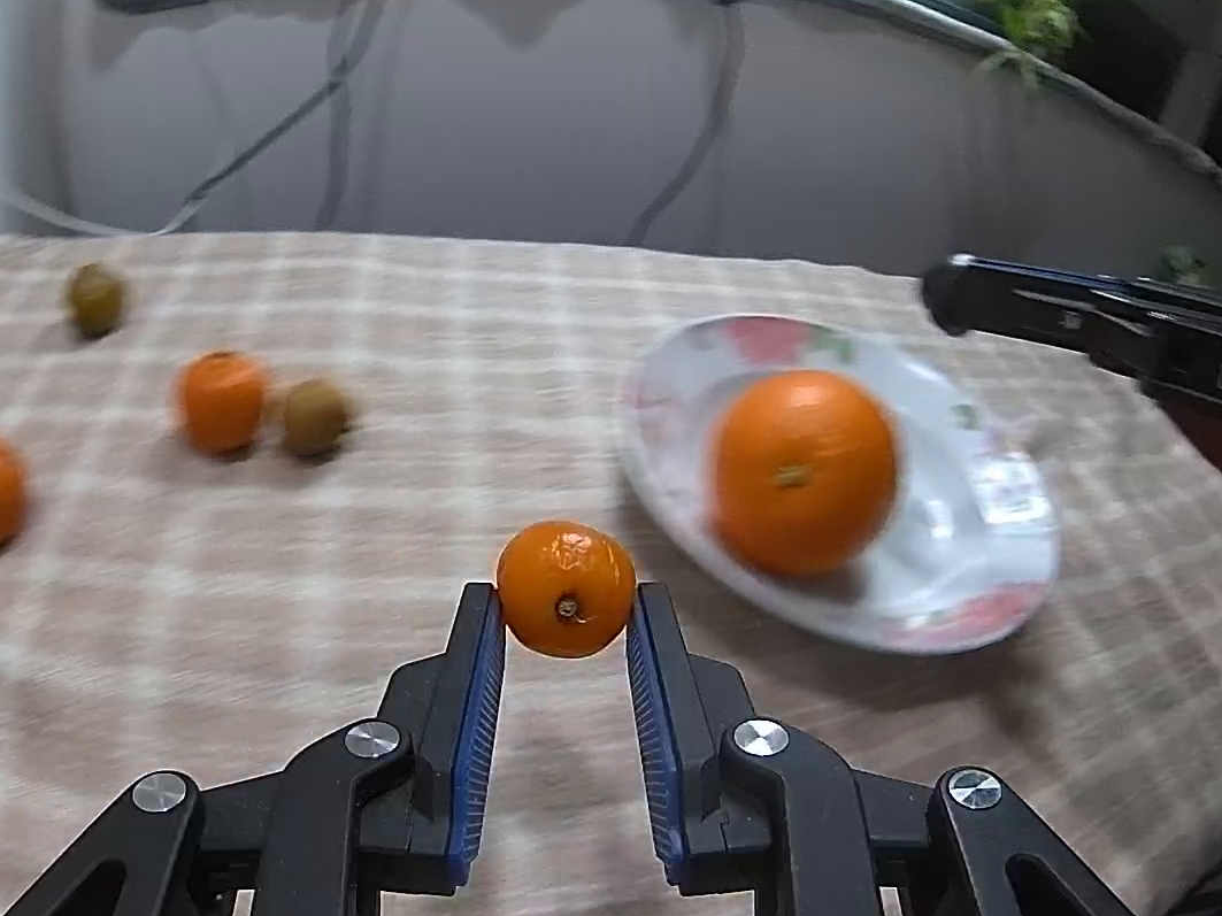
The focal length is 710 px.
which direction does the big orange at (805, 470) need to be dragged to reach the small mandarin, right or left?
left
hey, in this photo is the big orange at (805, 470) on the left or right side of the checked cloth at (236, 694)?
right
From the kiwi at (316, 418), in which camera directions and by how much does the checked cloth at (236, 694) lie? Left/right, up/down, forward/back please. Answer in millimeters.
left by 3; down by 76; back by 68
